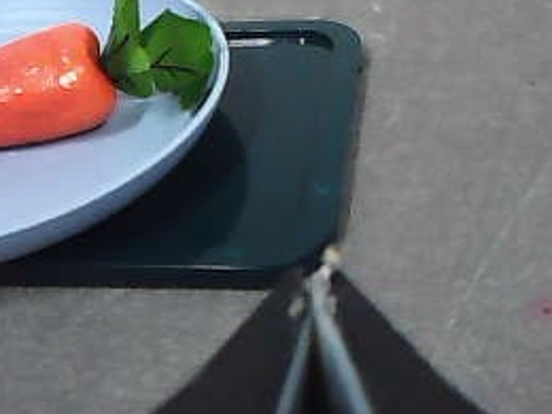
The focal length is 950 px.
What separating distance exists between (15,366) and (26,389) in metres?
0.010

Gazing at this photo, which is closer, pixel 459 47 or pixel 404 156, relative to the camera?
pixel 404 156

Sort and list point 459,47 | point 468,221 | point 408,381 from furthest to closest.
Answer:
point 459,47, point 468,221, point 408,381

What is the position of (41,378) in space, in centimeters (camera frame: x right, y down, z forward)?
(-6.7, 4.9, 28.6)

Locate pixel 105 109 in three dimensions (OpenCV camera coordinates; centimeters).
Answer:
(-6.3, -3.6, 35.3)

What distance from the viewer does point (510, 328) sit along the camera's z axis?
0.921 ft

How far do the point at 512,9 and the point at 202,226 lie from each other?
0.193 metres

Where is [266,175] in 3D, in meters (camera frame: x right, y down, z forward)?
(-0.003, -0.011, 0.341)

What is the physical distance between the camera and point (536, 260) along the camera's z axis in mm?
301

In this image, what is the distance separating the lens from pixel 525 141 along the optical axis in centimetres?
34.9

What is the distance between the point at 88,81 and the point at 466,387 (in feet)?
0.566

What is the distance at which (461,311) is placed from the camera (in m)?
0.288

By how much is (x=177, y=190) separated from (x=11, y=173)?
61mm

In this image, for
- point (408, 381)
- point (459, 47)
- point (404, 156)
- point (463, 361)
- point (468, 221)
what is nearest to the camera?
point (408, 381)

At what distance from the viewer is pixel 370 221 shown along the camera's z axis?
323 millimetres

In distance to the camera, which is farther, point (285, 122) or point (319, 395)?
point (285, 122)

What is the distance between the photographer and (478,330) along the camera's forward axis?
28.1 centimetres

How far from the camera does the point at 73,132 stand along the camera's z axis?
0.357 meters

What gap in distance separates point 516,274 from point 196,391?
0.713 ft

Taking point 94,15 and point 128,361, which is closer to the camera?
point 128,361

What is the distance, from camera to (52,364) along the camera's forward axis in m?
0.290

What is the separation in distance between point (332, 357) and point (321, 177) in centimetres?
22.7

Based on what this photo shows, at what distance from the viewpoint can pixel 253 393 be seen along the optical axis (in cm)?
9.5
